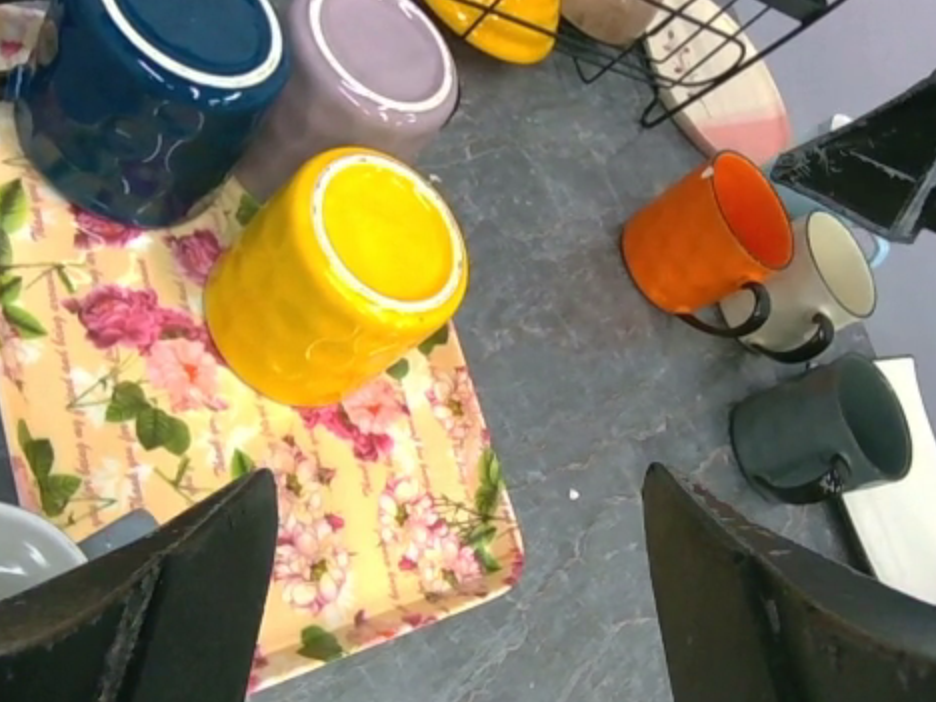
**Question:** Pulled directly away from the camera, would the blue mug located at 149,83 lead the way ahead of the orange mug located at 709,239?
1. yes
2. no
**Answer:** 2

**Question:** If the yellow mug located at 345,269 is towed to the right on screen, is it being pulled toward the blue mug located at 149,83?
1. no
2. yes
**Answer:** 1

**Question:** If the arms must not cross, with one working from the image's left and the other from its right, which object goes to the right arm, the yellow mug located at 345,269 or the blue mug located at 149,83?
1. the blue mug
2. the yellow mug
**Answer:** 2

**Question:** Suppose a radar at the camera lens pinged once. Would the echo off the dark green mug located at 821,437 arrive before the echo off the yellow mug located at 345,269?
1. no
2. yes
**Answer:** 1

